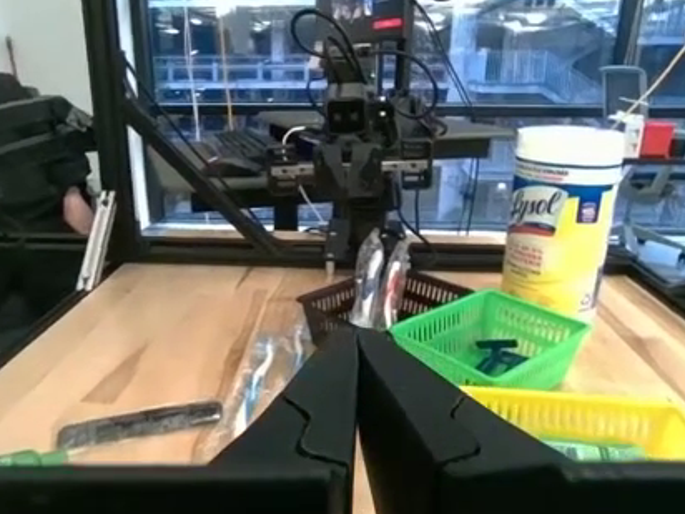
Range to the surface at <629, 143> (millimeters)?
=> 2293
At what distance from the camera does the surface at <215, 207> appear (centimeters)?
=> 80.4
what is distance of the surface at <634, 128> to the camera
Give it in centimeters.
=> 226.6
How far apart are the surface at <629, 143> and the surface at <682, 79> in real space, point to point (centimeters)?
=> 175.3
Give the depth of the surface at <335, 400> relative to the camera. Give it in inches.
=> 2.9
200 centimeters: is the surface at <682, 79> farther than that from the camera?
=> Yes.
